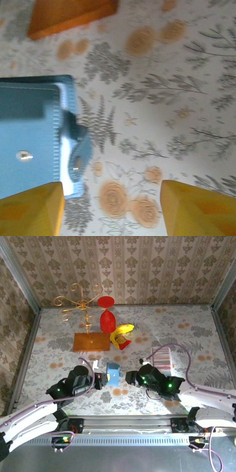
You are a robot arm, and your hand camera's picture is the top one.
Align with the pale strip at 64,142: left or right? left
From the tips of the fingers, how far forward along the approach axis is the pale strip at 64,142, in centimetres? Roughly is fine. around 5 centimetres
